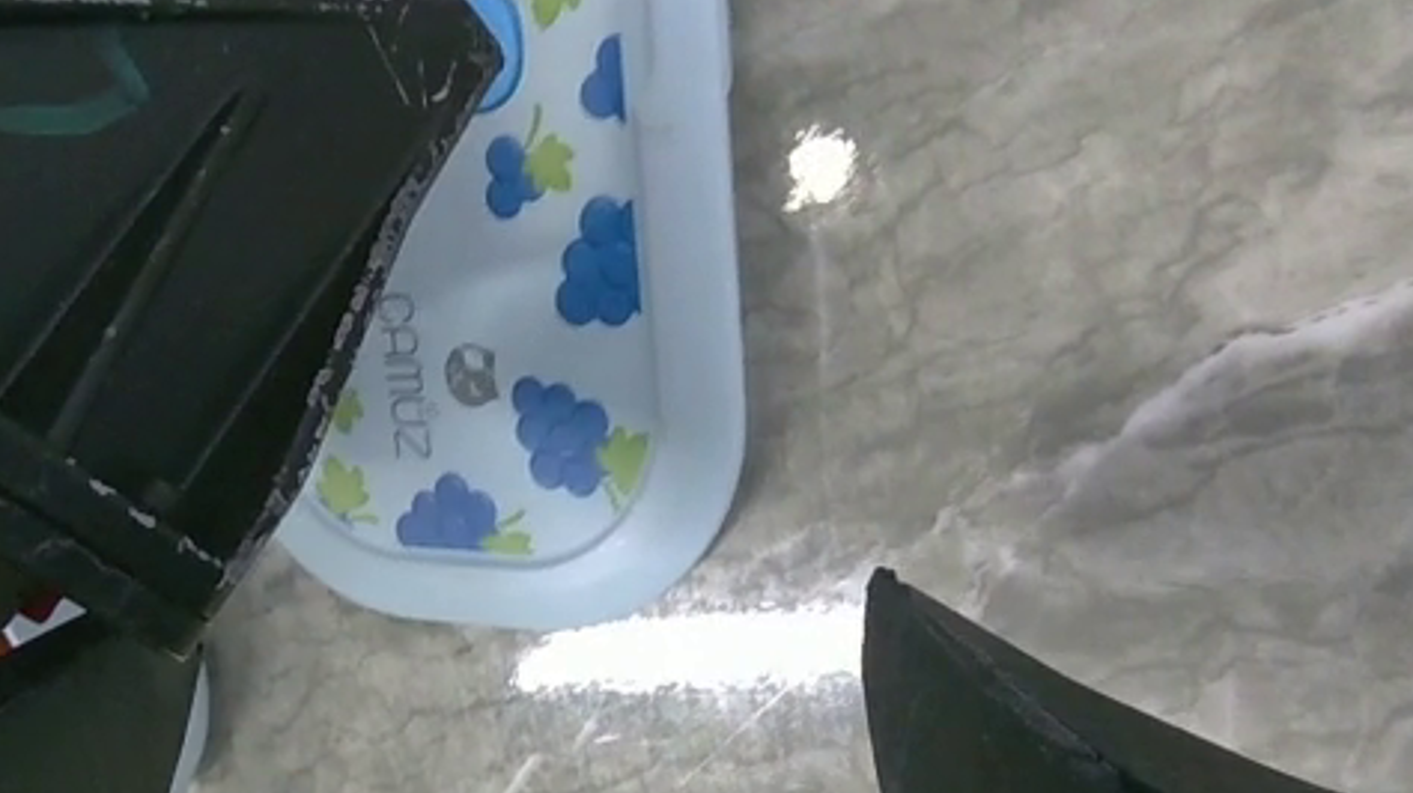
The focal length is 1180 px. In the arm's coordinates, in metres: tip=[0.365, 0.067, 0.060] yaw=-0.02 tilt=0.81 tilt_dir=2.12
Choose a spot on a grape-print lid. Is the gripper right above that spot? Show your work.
Grape-print lid: at (532, 451)
Where the gripper would land: (659, 528)
Error right in the picture ≈ -0.023 m
Error up in the picture ≈ 0.010 m
Picture right, in the arm's axes = (cos(yaw), sin(yaw)) = (cos(-0.02), sin(-0.02)) = (1.000, -0.020)
Picture up, in the arm's axes = (-sin(yaw), cos(yaw)) = (0.020, 1.000)
Move = error right × picture right + error up × picture up = -0.023 × (1.000, -0.020) + 0.010 × (0.020, 1.000) = (-0.023, 0.010) m
New position = tip + move = (0.365, 0.067) + (-0.023, 0.010) = (0.342, 0.077) m
Length of the move = √((-0.023)² + 0.010²) = 0.025 m
Lined up (within 0.02 m)? 0.025 ≥ 0.02, so no
